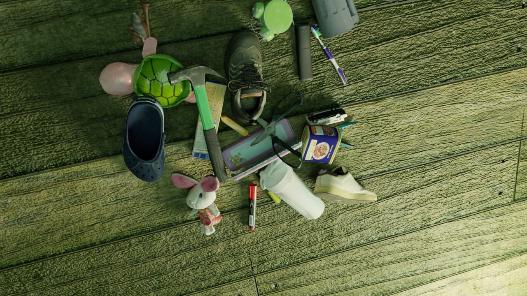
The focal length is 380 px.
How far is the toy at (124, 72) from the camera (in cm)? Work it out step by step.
Edge pixels: (105, 91), (192, 91)
Physical size parallel to the image plane ≈ 20.9 cm
Size in the image = 192 - 105 = 87 px
Distance from the camera = focal length × physical size / size in the image = 380 × 20.9 / 87 = 91.3 cm
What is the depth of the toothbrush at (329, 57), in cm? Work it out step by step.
Edge pixels: (312, 26), (345, 84)
Physical size parallel to the image plane ≈ 18.1 cm
Size in the image = √((345 - 312)² + (84 - 26)²) = 67 px
Distance from the camera = focal length × physical size / size in the image = 380 × 18.1 / 67 = 102.7 cm
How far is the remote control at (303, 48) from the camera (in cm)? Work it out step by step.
Edge pixels: (302, 22), (305, 81)
Physical size parallel to the image plane ≈ 15.6 cm
Size in the image = √((305 - 302)² + (81 - 22)²) = 59 px
Distance from the camera = focal length × physical size / size in the image = 380 × 15.6 / 59 = 100.5 cm
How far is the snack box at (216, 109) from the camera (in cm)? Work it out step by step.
Edge pixels: (218, 82), (200, 159)
Physical size parallel to the image plane ≈ 20.7 cm
Size in the image = √((218 - 200)² + (159 - 82)²) = 79 px
Distance from the camera = focal length × physical size / size in the image = 380 × 20.7 / 79 = 99.6 cm
